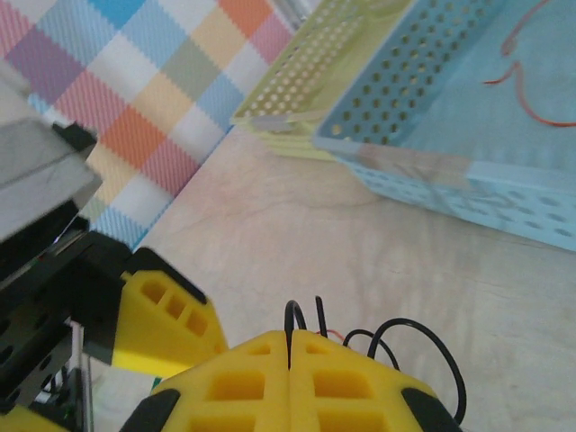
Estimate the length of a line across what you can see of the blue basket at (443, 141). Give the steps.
Physical size ≈ 16.3 cm
Edges: (320, 125), (547, 125)
Size in pixels = 547 - 320 = 227 px
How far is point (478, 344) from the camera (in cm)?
20.0
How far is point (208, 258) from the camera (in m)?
0.460
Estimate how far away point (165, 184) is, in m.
0.726
